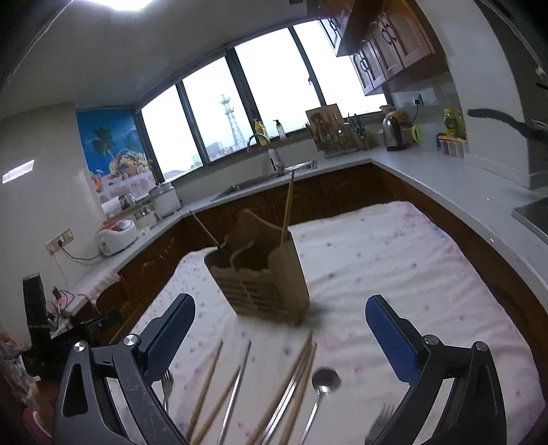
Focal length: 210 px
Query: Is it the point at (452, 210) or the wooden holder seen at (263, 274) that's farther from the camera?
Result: the point at (452, 210)
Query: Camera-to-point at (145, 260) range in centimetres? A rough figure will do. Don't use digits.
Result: one hundred seven centimetres
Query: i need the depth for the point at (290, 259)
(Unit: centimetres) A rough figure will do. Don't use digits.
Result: thirty centimetres
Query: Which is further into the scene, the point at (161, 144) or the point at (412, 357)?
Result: the point at (161, 144)
